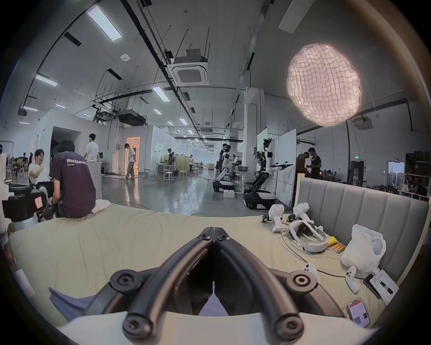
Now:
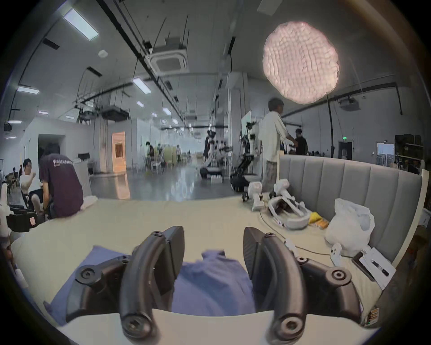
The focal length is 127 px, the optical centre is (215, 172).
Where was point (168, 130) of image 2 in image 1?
[182, 140]
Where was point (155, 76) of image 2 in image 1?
[174, 86]
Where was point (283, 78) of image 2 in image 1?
[306, 99]
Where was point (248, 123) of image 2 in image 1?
[265, 140]
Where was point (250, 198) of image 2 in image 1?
[271, 219]
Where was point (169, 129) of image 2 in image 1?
[184, 139]
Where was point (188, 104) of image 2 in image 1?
[204, 116]
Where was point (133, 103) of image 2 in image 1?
[150, 110]
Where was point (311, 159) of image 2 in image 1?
[332, 185]
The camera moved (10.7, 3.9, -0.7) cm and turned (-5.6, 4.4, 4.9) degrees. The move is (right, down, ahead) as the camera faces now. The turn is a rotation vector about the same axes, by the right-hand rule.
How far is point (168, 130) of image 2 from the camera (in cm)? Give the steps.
Same point in image 1: (182, 140)
Lens distortion: too large to triangulate
Depth by eye ≈ 700.3 cm
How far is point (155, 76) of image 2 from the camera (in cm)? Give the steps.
Same point in image 1: (174, 86)
Lens distortion: too large to triangulate
Depth by eye ≈ 336.4 cm
